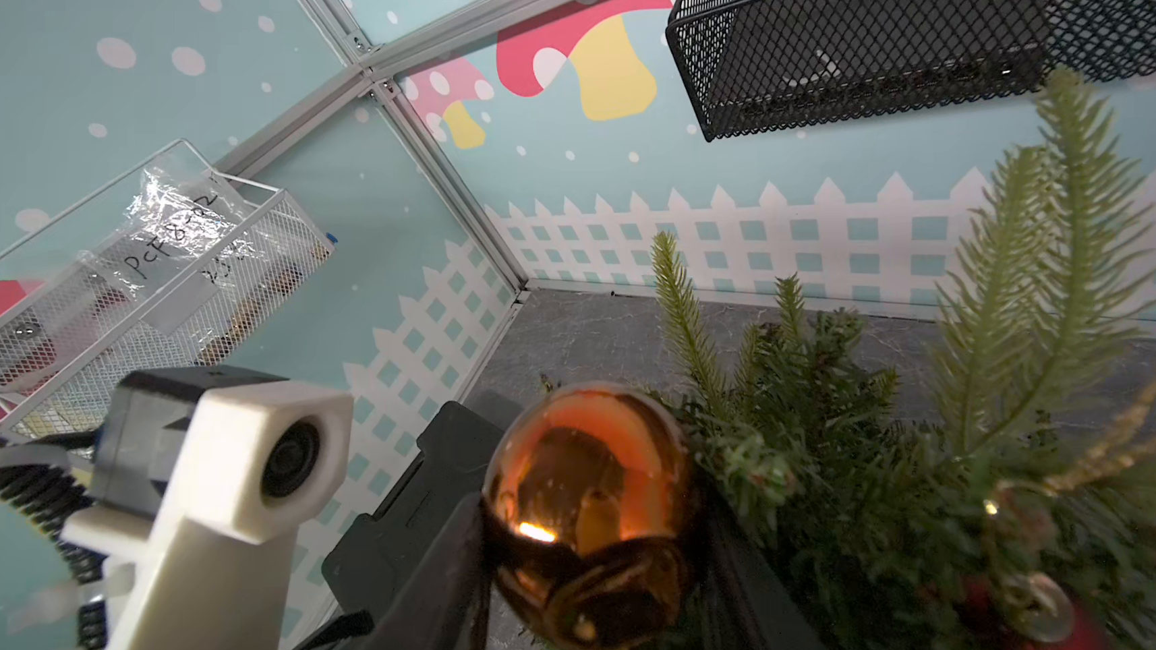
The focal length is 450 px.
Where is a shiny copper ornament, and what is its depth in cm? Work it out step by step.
Pixel: (589, 489)
Edge pixels: (488, 529), (698, 508)
Size in the image = √((698 − 488)² + (529 − 508)²) = 211 px
Actual size ≈ 3.8 cm
Depth = focal length × actual size / size in the image = 450 × 3.8 / 211 = 8.1 cm
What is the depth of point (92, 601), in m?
0.118
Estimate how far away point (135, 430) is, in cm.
11.5
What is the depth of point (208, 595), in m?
0.116
